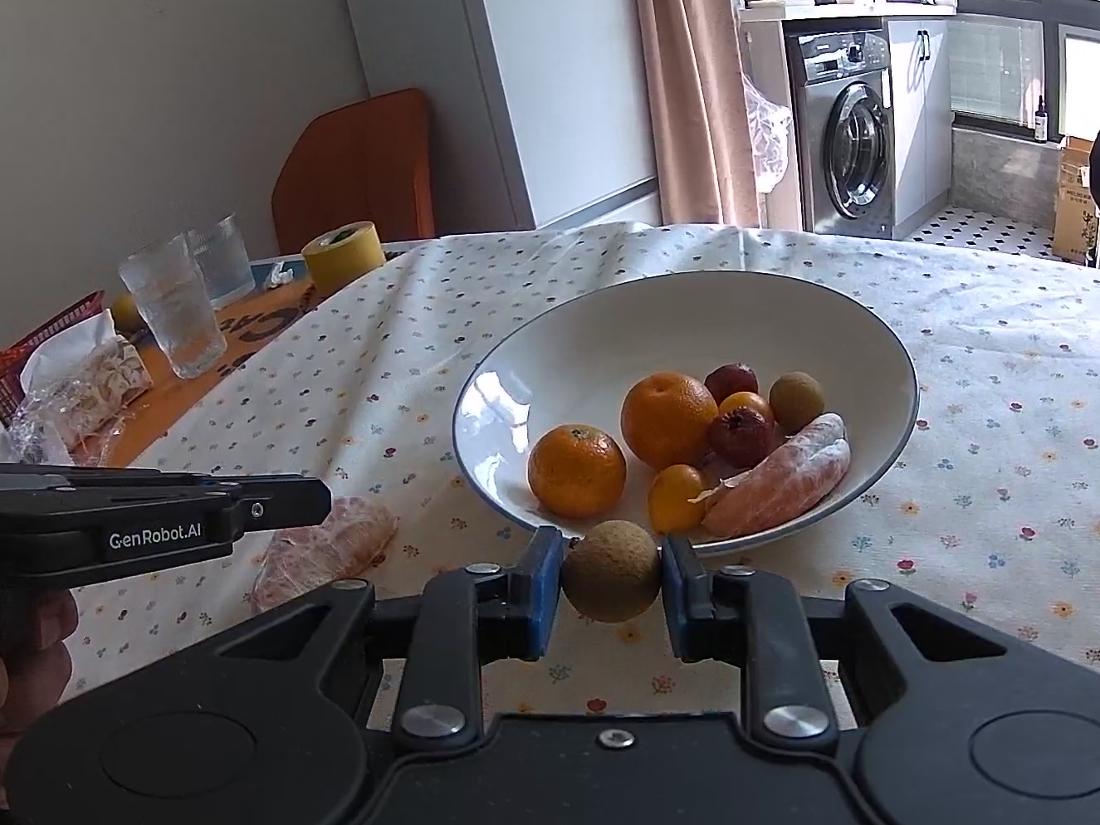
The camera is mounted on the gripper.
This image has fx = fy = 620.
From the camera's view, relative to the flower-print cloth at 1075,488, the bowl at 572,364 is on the left.
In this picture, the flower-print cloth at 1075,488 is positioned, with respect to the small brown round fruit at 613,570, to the right.
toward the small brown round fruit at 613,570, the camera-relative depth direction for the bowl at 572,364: closer
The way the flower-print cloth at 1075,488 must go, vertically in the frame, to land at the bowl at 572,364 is up.
